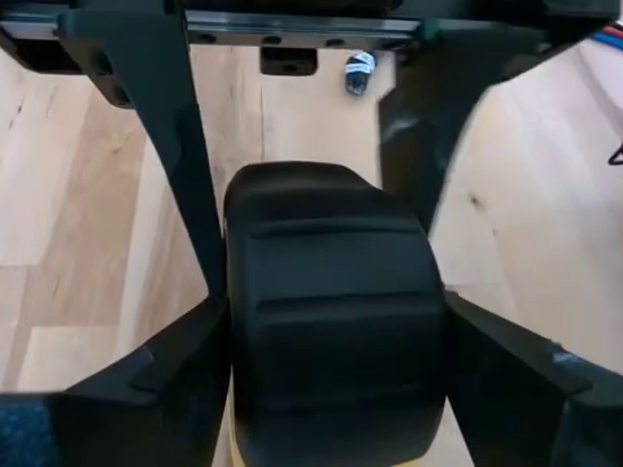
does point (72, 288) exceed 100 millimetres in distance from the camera yep
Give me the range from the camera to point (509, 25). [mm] 120 millimetres
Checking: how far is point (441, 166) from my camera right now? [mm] 130 millimetres
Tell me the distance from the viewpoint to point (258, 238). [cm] 9.2 centimetres
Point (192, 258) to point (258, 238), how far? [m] 0.159 metres
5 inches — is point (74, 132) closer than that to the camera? nope
